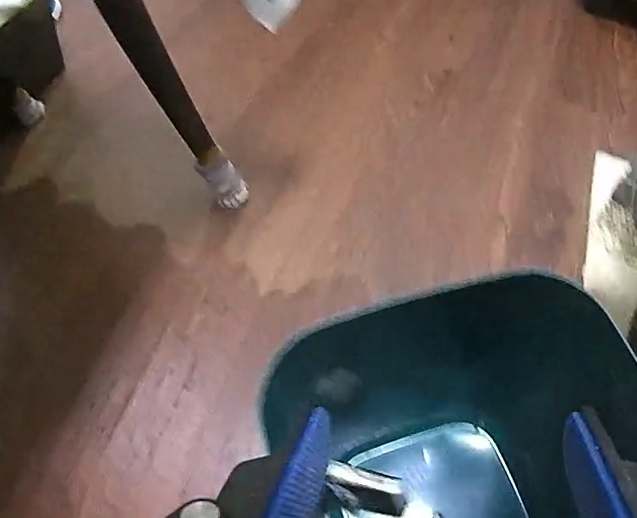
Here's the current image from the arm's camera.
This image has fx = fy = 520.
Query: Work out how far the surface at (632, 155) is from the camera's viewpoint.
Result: ~733mm
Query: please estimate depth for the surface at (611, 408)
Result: ~300mm
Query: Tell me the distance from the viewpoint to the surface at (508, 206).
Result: ~691mm
